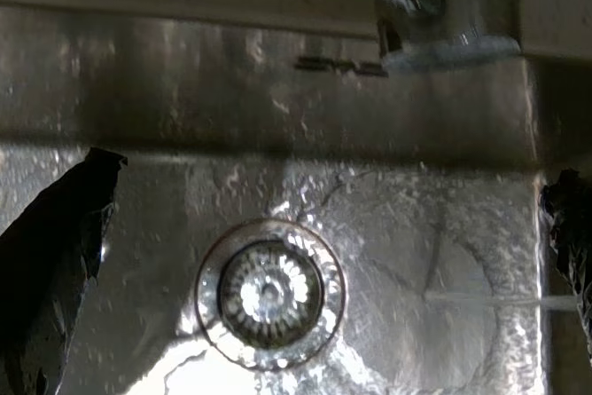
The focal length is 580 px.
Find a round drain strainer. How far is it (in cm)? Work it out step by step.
Position in the image: (271, 282)
Edge pixels: (270, 220), (270, 368)
Span in pixels = 368 - 220 = 148 px
Real span: about 11.2 cm
Distance = focal length * real span / span in pixels = 580 * 11.2 / 148 = 43.9 cm
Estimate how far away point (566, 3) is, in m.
0.274
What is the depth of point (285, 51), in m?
0.267
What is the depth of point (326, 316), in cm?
44.7
